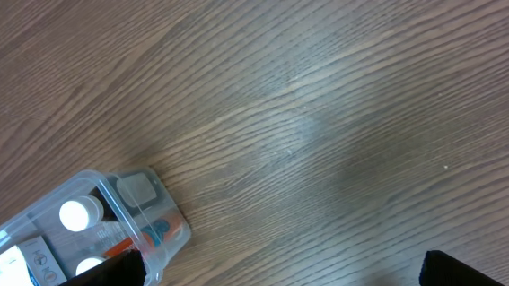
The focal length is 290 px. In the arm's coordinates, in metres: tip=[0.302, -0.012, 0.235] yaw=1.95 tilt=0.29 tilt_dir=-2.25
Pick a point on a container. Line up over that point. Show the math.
Container: at (138, 200)
Spot straight below the gripper: (310, 154)
Offset right in the picture ≈ -0.184 m
Offset up in the picture ≈ -0.049 m
Picture right, in the arm's axes = (cos(yaw), sin(yaw)) = (cos(1.95), sin(1.95)) = (-0.370, 0.929)
Picture up, in the arm's axes = (-sin(yaw), cos(yaw)) = (-0.929, -0.370)
Move = offset right × picture right + offset up × picture up = -0.184 × (-0.370, 0.929) + (-0.049) × (-0.929, -0.370) = (0.114, -0.153) m
New position = tip + move = (0.302, -0.012) + (0.114, -0.153) = (0.416, -0.165) m
Distance to move = √(0.114² + (-0.153)²) = 0.191 m
Lined up before moving (within 0.02 m)? 0.191 ≥ 0.02, so no
